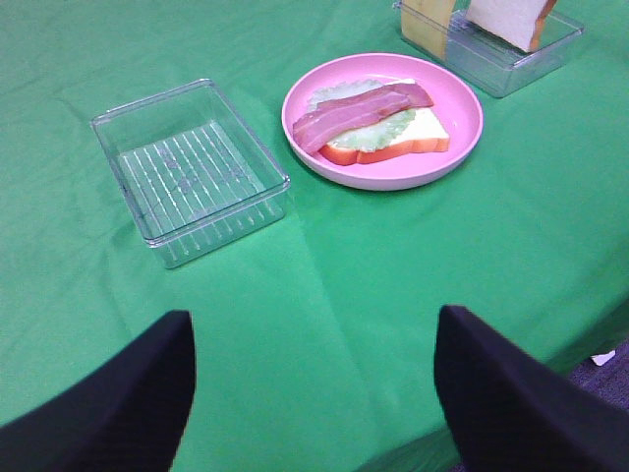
<question>Estimate, in the real 3D scene, the distance from pixel x=338, y=356 to pixel x=75, y=318. Roughly is fine.</question>
<answer>218 millimeters</answer>
<question>Is pixel x=426, y=270 further away from the camera than pixel x=492, y=113?</question>
<answer>no</answer>
<question>How do pixel x=462, y=433 and pixel x=54, y=309 compare, which is closer to the camera?</question>
<answer>pixel x=462, y=433</answer>
<question>depth of pixel x=136, y=63
Roughly is fine.</question>
<answer>644 millimeters</answer>
<question>What depth would a depth sensor at the camera report for pixel x=75, y=318? Roughly is fine.</question>
<answer>401 millimeters</answer>
<question>How far does pixel x=462, y=433 sit from pixel x=426, y=270? Roughly is fine.</question>
<answer>322 millimeters</answer>
<question>Depth estimate for pixel x=338, y=356, please. Roughly is fine.</question>
<answer>372 millimeters</answer>
